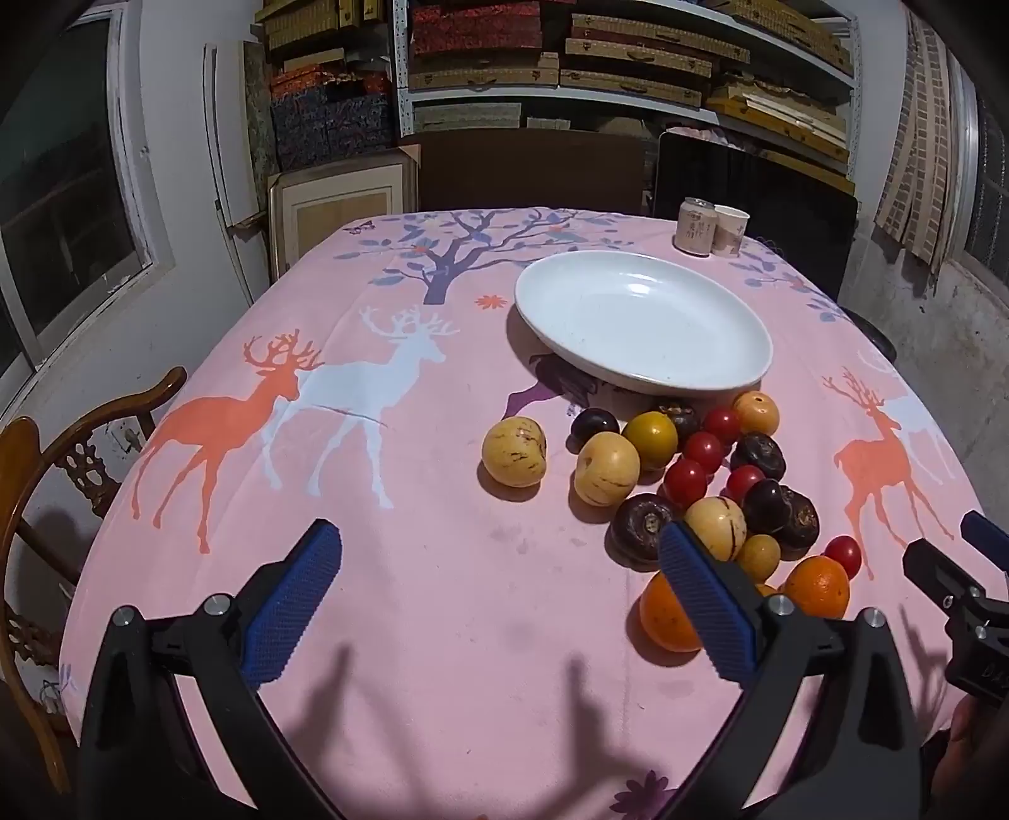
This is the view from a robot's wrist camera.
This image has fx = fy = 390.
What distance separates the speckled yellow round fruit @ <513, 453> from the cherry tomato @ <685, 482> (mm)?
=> 104 mm
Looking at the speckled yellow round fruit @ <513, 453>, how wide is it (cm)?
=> 3.7 cm
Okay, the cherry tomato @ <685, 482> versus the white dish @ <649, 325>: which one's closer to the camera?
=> the cherry tomato
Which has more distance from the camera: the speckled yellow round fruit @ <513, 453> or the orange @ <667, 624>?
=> the speckled yellow round fruit
